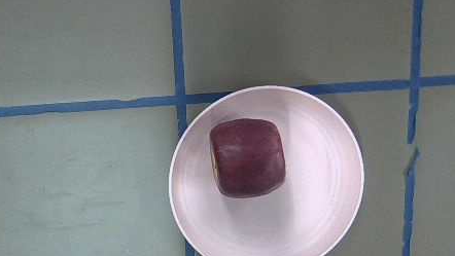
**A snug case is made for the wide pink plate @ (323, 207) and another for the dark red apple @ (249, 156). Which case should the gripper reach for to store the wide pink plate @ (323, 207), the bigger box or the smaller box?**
the bigger box

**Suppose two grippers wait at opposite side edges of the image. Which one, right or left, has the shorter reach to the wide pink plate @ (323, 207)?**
right

